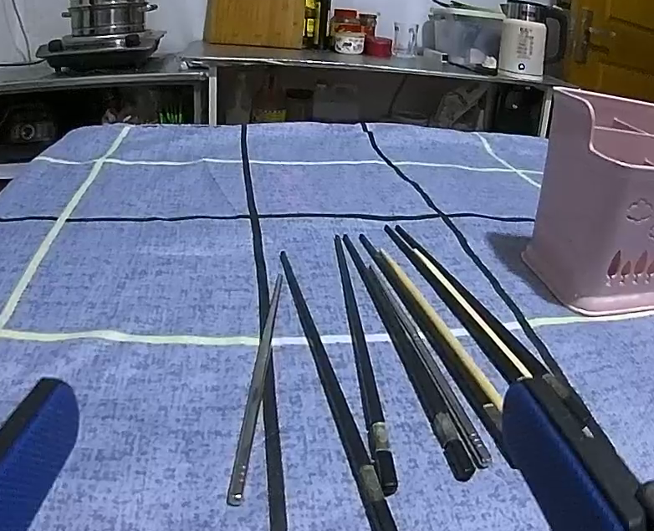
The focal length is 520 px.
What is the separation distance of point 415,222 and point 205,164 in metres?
0.236

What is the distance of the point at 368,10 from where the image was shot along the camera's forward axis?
1.617 m

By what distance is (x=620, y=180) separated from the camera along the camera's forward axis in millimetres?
284

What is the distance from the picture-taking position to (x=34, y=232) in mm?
363

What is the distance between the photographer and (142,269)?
333mm

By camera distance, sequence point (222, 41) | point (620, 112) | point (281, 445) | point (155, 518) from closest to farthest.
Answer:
point (155, 518) → point (281, 445) → point (620, 112) → point (222, 41)

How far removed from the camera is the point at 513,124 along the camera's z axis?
1.709 meters

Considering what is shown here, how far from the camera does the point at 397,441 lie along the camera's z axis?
0.228m

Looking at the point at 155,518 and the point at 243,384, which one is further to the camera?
the point at 243,384

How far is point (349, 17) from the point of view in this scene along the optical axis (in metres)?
1.578

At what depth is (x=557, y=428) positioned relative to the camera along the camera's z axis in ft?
0.282

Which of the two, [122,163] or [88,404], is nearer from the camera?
[88,404]

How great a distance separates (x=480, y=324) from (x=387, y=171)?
279 mm

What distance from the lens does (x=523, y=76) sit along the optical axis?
1350 mm

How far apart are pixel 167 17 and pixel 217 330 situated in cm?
158.1

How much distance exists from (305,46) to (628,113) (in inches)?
55.50

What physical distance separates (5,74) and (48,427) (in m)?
1.505

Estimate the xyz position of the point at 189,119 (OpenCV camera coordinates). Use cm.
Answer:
(-36.7, -39.1, 130.8)

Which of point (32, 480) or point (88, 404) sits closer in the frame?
point (32, 480)

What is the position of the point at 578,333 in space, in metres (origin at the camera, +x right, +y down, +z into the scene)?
(0.163, 0.045, 0.304)

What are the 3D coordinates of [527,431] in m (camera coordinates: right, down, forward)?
(0.041, 0.034, 0.096)

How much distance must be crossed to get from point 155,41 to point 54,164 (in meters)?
0.859

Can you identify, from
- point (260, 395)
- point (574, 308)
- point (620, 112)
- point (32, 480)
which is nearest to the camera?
point (32, 480)
